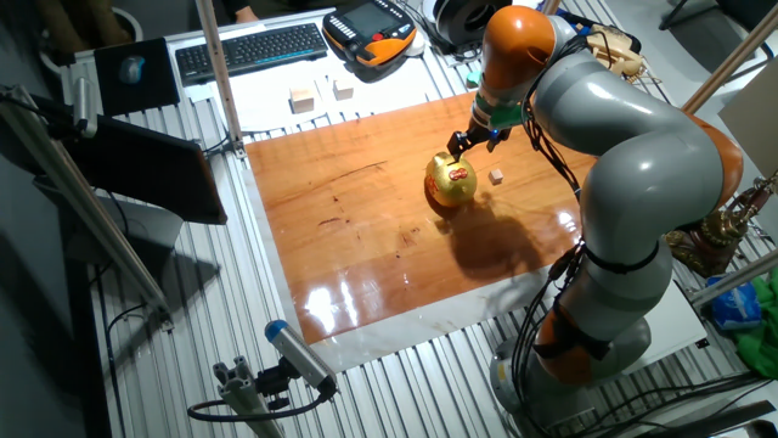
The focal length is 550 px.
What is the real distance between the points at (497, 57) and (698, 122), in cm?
35.9
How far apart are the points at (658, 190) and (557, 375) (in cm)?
41.2
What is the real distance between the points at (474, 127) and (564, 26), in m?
0.289
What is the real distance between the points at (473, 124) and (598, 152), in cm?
40.1
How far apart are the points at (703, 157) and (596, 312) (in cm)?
29.8
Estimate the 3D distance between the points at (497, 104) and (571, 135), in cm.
28.4
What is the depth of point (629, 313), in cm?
85.9
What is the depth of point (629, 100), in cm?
80.5
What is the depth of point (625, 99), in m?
0.806
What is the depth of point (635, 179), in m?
0.697
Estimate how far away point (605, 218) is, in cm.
72.6
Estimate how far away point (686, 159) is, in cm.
70.2
